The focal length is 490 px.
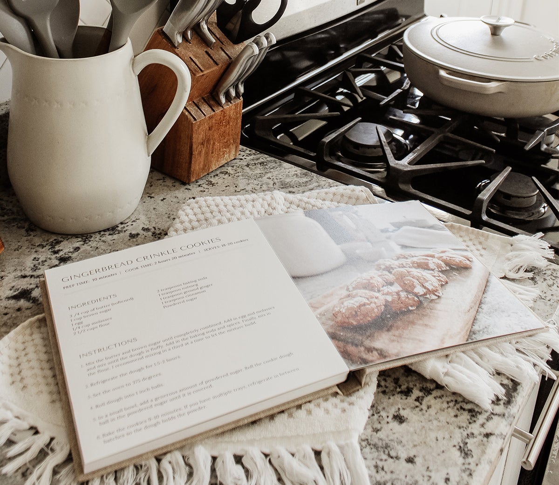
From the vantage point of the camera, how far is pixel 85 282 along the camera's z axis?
443 millimetres

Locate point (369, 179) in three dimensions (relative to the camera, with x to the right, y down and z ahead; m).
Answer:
(0.13, -0.09, 0.72)

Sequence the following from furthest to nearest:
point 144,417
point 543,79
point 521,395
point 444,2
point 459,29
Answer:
point 444,2, point 459,29, point 543,79, point 521,395, point 144,417

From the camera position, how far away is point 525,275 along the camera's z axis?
53cm

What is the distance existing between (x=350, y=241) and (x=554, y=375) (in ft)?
0.73

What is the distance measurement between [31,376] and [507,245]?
19.7 inches

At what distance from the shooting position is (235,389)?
1.21 ft

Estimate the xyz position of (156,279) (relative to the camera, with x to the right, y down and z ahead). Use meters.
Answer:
(-0.11, 0.03, 0.45)

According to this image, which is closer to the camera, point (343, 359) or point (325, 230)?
point (343, 359)

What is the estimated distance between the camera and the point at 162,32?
0.61m

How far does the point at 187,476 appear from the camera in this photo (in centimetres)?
35

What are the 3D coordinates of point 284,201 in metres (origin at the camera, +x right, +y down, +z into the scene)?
(0.01, -0.05, 0.59)

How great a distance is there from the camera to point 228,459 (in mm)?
355

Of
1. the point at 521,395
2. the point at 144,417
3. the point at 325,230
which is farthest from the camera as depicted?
the point at 325,230

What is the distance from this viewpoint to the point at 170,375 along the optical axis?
0.37 metres

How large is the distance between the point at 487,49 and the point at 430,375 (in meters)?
0.62

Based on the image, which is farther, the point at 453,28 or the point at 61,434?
the point at 453,28

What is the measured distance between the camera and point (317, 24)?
993 mm

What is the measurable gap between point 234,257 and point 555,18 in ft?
5.81

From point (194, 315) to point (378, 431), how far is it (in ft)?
0.58

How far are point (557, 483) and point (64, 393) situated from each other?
0.73 metres

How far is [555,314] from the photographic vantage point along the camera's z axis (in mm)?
497

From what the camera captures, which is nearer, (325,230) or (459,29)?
(325,230)
